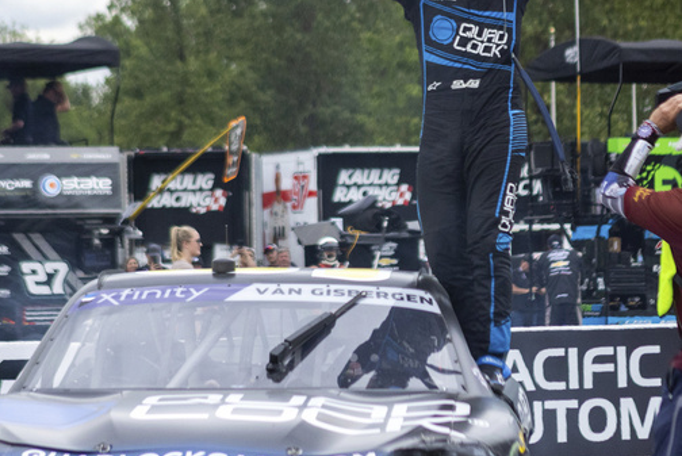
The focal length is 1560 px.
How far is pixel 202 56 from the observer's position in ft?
165

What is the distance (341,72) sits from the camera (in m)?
50.6

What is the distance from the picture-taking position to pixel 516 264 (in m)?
18.5

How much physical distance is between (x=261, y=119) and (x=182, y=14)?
4.89 meters

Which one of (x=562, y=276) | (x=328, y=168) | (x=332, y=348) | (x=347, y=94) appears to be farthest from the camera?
(x=347, y=94)

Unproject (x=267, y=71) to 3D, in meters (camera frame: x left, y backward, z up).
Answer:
(2.40, -50.70, 5.11)

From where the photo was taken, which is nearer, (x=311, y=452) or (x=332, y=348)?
(x=311, y=452)

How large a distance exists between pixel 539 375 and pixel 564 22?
1256 inches

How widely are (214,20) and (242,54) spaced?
148cm

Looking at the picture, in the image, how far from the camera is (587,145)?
17.2 metres

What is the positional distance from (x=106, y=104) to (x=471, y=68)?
46797mm

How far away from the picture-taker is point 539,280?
1802cm

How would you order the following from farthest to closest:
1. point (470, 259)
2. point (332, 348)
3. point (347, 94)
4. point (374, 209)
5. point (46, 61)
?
point (347, 94) → point (46, 61) → point (374, 209) → point (470, 259) → point (332, 348)

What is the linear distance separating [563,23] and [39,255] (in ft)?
86.6

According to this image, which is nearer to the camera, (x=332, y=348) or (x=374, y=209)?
(x=332, y=348)

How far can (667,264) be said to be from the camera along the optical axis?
5.58m

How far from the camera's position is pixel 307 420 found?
445cm

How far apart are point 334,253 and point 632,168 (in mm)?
5562

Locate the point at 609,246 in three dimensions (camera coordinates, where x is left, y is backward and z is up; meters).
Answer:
(-3.00, -17.41, -0.21)

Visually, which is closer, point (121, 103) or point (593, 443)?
point (593, 443)

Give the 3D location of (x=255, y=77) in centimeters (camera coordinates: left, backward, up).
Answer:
(276, -5006, 483)

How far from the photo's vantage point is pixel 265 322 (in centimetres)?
547

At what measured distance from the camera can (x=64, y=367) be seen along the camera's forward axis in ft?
17.2
